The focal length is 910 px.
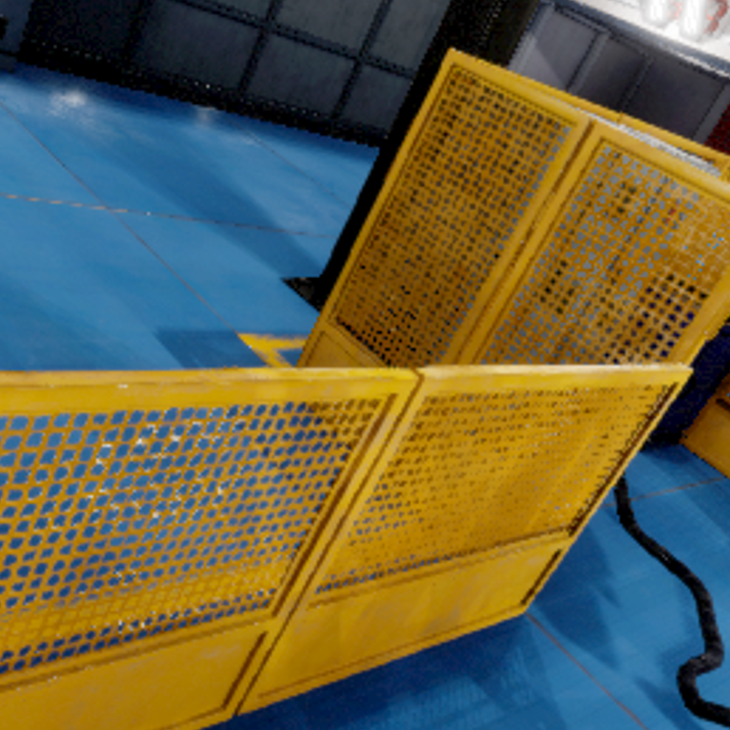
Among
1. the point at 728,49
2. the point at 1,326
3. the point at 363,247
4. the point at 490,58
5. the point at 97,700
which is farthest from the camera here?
the point at 728,49

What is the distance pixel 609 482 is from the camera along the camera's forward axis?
445 centimetres

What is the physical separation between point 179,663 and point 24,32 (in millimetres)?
8529

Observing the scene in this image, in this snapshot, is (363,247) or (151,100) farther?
(151,100)

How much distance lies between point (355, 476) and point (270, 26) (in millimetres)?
10774

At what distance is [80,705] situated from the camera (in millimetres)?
2594

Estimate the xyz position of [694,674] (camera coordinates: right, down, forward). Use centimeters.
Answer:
(162, 157, 494)

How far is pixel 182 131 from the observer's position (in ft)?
34.4

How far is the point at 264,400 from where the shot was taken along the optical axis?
7.61 ft

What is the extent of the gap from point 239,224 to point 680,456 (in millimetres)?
4307

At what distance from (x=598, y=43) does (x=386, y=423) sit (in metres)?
34.9

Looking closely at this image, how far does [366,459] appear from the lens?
9.18 ft

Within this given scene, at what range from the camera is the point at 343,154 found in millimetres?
13451

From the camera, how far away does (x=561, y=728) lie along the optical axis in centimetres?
415

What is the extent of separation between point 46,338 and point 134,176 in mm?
3639

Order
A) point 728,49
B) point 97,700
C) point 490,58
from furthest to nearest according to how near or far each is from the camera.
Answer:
point 728,49 → point 490,58 → point 97,700

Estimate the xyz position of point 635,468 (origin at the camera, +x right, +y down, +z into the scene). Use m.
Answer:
(2.00, 0.78, 7.37)

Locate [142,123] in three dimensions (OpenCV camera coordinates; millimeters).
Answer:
(-2582, -2776, 10039)

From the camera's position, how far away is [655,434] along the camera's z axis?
778 centimetres

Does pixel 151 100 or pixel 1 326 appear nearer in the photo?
pixel 1 326

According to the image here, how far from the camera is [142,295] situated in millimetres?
6029

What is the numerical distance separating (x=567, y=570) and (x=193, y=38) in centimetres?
892
